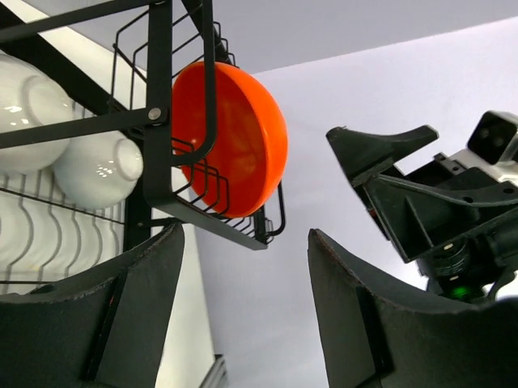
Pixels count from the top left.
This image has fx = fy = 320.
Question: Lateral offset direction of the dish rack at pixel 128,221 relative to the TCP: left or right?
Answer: left

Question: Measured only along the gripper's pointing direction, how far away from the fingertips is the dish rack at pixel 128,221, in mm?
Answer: ~196 mm

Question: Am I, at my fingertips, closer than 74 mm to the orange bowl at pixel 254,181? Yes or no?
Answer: no

